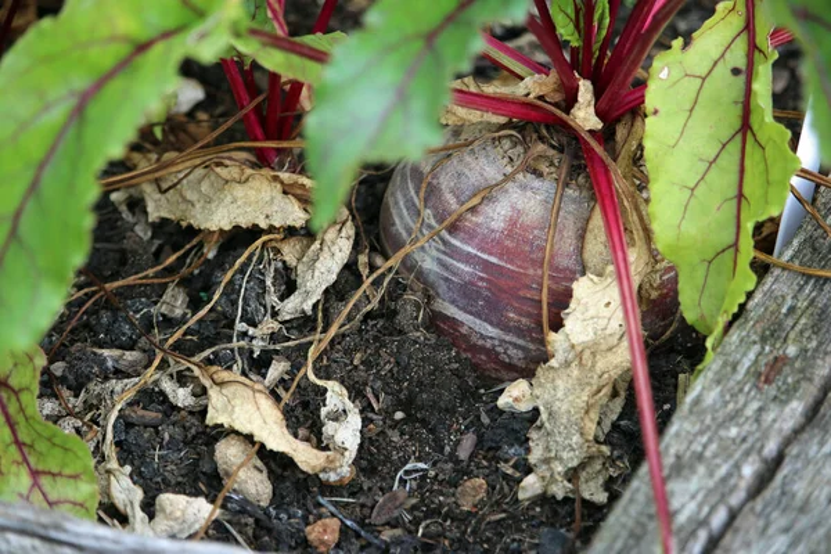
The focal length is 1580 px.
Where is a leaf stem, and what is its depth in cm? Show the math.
Location: (251, 115)
Opposite edges: (226, 58), (270, 166)
Size in pixels = √((270 − 226)² + (166 − 58)²) = 117 px
True size ≈ 4.5 cm
Distance from the camera = focal length × true size / size in pixels = 1580 × 4.5 / 117 = 60.8 cm
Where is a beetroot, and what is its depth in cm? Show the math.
Location: (497, 251)
Opposite edges: (400, 165), (658, 334)
Size in pixels = √((658 − 400)² + (334 − 165)²) = 308 px
True size ≈ 11.0 cm
Distance from the camera = focal length × true size / size in pixels = 1580 × 11.0 / 308 = 56.4 cm
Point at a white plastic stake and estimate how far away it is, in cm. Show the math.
Location: (799, 183)
Opposite edges: (777, 256), (812, 101)
Size in pixels = √((812 − 777)² + (256 − 101)²) = 159 px
True size ≈ 5.8 cm
Distance from the camera = focal length × true size / size in pixels = 1580 × 5.8 / 159 = 57.6 cm
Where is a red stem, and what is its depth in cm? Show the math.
Location: (503, 107)
Opposite edges: (453, 94), (561, 121)
Size in pixels = √((561 − 453)² + (121 − 94)²) = 111 px
True size ≈ 3.8 cm
Distance from the camera = focal length × true size / size in pixels = 1580 × 3.8 / 111 = 54.1 cm
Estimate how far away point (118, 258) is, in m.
0.644
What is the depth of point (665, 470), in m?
0.472
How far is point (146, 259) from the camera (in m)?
0.632
